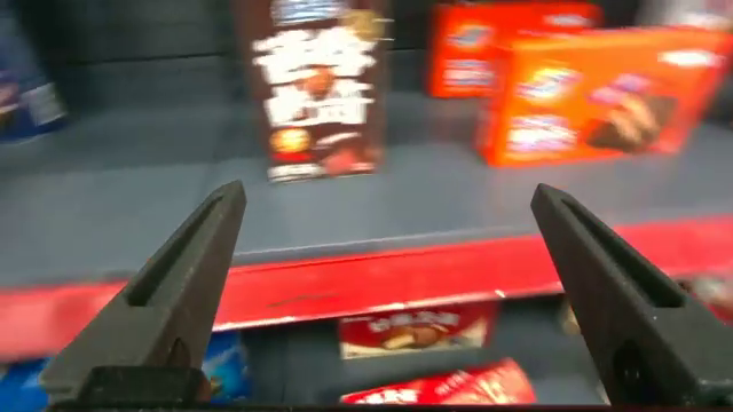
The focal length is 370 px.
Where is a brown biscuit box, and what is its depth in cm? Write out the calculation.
Position in the image: (312, 93)
Edges: (254, 90), (383, 90)
Apparent size = 383 - 254 = 129 px
True size ≈ 10.0 cm
Depth = focal length * true size / apparent size = 370 * 10.0 / 129 = 28.7 cm
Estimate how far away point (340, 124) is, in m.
0.306
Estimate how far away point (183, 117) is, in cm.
44.5
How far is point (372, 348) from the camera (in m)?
0.645
